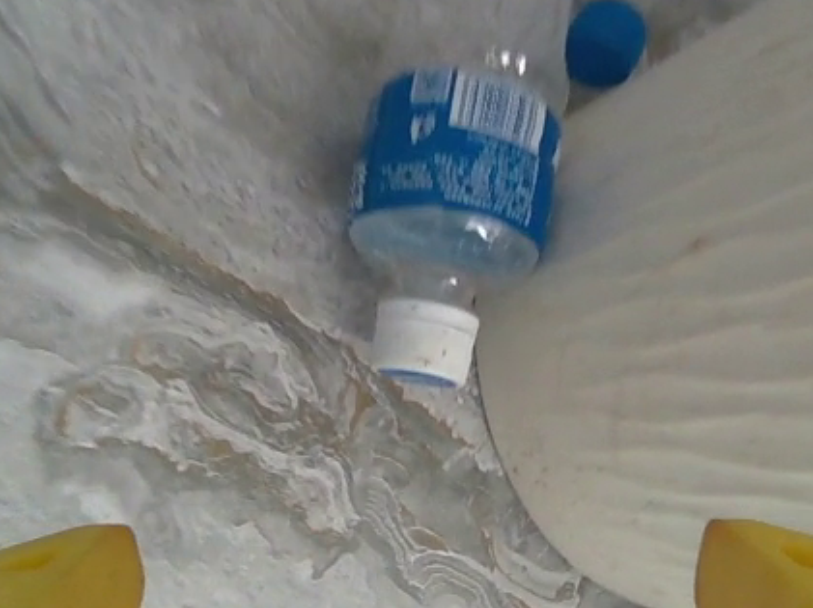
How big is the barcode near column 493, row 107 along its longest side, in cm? Around 3.0 cm long.
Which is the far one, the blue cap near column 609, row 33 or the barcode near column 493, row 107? The blue cap.
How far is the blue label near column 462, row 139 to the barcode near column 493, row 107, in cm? 1.4 cm
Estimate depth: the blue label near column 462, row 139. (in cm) Depth: 21.6 cm.
